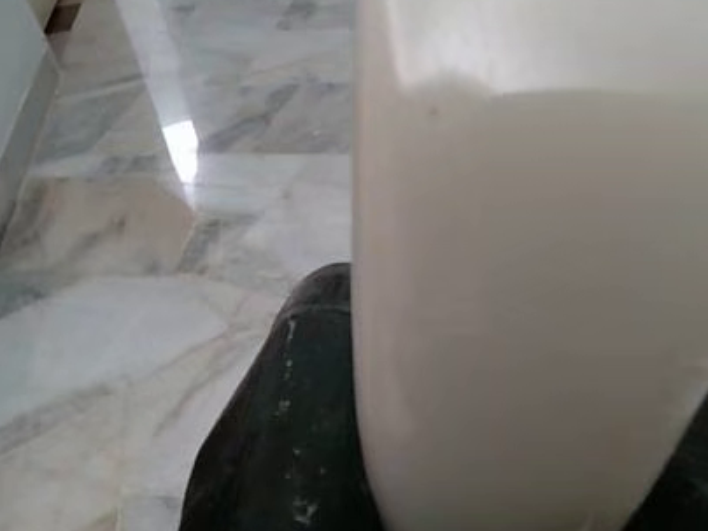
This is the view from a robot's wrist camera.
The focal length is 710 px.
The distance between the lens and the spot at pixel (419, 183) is 0.067 m.
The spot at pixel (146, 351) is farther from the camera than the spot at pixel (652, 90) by 1.048 m.
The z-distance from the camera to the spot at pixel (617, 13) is 0.061 m.
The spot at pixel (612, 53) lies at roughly 0.061 m from the camera.
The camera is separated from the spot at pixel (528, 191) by 0.064 m.
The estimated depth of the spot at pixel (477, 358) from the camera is 0.070 m.
